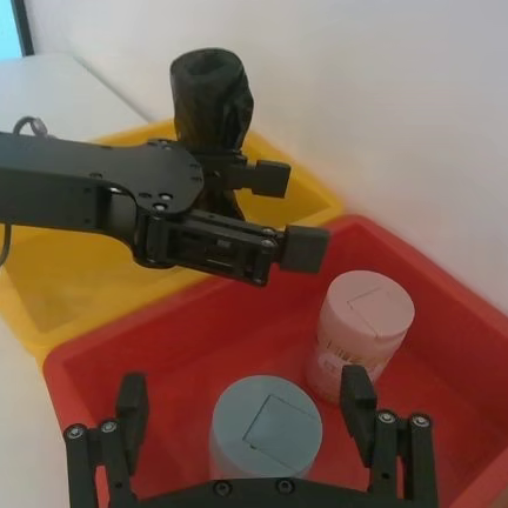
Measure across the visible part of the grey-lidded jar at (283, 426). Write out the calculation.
Real size ≈ 4.9 cm
Edges: (212, 426), (322, 426)
Apparent size = 322 - 212 = 110 px
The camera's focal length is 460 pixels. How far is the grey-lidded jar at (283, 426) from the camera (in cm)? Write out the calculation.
Depth = focal length * real size / apparent size = 460 * 4.9 / 110 = 20.5 cm
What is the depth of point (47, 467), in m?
0.266
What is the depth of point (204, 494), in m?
0.112
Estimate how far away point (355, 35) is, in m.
0.301
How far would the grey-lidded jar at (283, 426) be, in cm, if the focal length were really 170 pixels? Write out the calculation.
Depth = focal length * real size / apparent size = 170 * 4.9 / 110 = 7.6 cm
